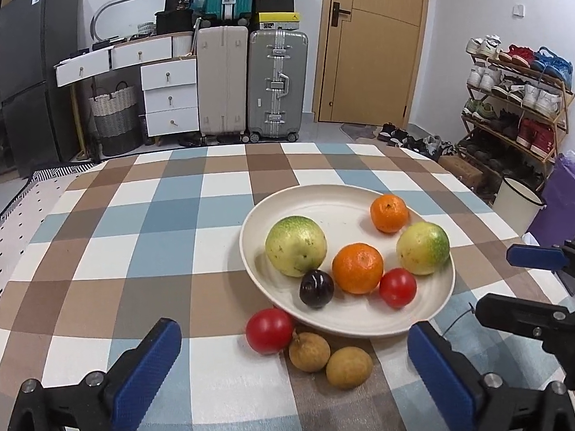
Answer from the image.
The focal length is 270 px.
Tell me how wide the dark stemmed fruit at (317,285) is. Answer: 3.2 cm
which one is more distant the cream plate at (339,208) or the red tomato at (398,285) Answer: the cream plate
